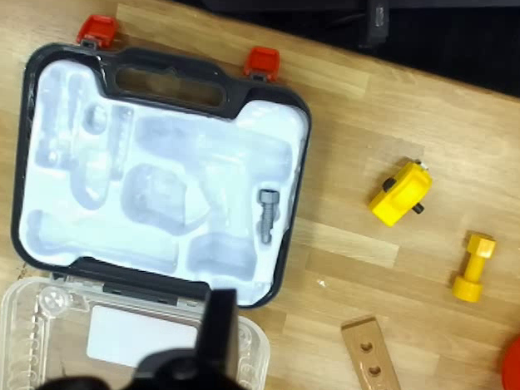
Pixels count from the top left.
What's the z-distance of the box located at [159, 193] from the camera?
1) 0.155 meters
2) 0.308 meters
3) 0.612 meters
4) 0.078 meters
3
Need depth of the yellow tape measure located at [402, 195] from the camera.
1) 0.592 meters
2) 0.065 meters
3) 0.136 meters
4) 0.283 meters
1
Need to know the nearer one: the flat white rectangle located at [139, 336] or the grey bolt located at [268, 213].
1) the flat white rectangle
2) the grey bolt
2
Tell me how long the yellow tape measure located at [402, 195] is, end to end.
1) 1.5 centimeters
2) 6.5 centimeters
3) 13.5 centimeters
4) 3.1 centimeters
2
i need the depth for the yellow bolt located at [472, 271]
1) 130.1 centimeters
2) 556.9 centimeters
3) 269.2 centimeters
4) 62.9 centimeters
4
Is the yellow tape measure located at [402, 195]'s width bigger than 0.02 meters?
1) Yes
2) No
1
